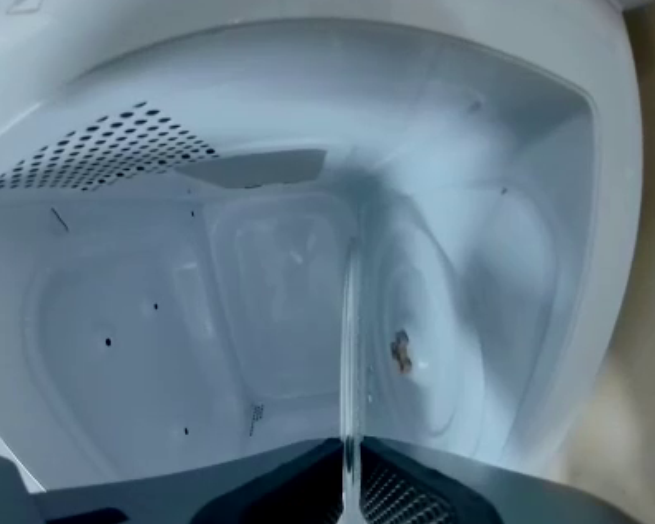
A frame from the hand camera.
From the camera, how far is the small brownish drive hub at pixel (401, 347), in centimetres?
approx. 18.8 cm

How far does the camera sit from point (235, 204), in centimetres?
approx. 27.1 cm

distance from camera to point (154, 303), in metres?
approx. 0.189 m

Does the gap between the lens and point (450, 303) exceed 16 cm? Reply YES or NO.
NO

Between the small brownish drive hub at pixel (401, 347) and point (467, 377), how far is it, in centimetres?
approx. 8.4 cm

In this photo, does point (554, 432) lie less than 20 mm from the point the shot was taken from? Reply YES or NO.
NO

